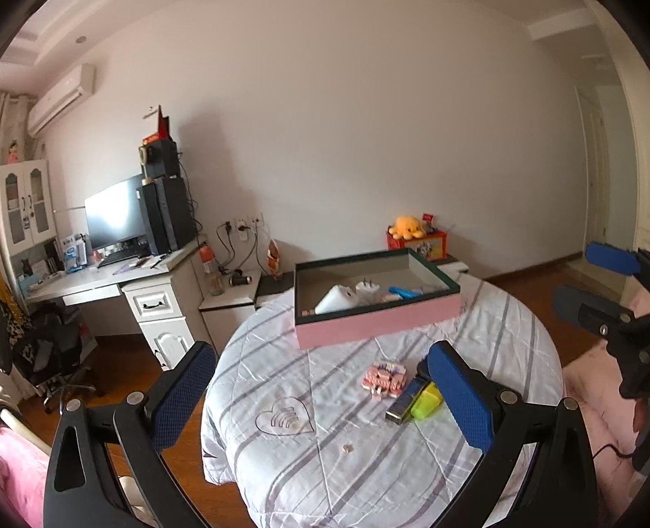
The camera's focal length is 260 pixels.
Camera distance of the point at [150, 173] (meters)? 1.010 m
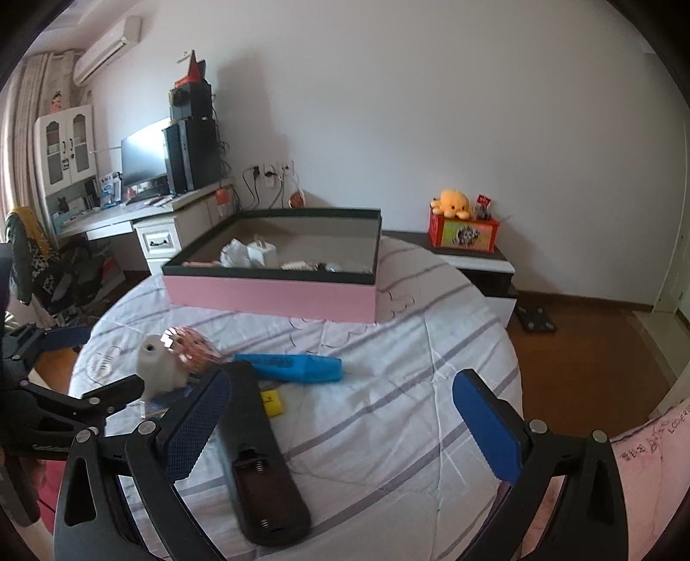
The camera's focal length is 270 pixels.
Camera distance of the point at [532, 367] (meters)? 1.016 m
